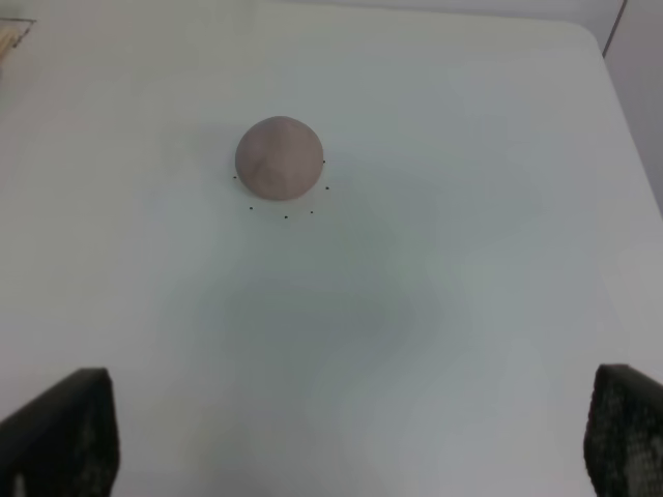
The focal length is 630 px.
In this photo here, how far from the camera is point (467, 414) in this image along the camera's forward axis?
0.401m

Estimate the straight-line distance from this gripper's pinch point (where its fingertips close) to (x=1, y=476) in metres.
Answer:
0.059

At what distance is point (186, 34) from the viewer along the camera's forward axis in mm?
653

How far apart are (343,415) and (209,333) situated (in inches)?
4.22

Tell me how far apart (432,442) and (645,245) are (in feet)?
0.800

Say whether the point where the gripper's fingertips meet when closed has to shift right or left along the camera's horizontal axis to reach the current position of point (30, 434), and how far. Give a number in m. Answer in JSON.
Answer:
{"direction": "left", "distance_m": 0.045}

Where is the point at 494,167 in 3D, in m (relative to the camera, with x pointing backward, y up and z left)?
(-0.546, 0.071, -0.139)

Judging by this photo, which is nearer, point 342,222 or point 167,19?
point 342,222

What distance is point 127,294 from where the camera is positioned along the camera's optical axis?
0.447 meters

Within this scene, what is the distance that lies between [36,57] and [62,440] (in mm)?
612

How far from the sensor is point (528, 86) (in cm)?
62.0

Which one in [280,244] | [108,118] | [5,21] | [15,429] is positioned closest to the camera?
[15,429]

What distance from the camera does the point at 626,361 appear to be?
430mm

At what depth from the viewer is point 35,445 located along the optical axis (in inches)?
3.56

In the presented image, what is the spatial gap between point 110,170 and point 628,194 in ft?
1.412

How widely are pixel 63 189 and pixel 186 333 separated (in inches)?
6.91

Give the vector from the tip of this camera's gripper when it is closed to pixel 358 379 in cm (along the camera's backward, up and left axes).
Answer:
(-29.2, -5.5, -1.4)

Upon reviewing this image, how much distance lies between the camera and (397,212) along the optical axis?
50.8cm

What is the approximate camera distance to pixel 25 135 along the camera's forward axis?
0.547 m

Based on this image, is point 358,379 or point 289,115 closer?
point 358,379

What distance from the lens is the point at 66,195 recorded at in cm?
50.5

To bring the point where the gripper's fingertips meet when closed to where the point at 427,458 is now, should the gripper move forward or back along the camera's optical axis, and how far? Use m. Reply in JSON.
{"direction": "forward", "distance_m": 0.261}

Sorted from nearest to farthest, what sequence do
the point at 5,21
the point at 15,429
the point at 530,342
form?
the point at 15,429
the point at 530,342
the point at 5,21

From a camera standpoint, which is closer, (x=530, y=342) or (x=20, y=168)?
(x=530, y=342)

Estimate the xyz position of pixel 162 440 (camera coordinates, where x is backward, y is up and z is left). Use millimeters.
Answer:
(-382, -115, 103)

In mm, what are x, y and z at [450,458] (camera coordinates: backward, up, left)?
(-382, -126, -70)

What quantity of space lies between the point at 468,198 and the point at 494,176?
0.037 meters
